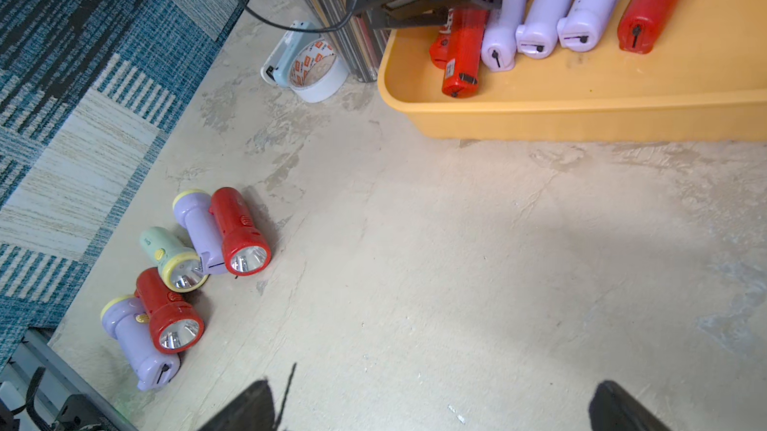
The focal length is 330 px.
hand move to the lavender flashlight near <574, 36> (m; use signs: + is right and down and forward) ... [0.13, -0.09, 0.30]
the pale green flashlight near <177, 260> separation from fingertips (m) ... 0.42
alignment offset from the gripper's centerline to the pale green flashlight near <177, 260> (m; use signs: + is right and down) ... [-0.31, 0.13]
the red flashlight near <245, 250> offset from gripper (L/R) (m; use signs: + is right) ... -0.21
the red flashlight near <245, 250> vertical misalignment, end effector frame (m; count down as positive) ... 0.11
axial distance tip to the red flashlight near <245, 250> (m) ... 0.25
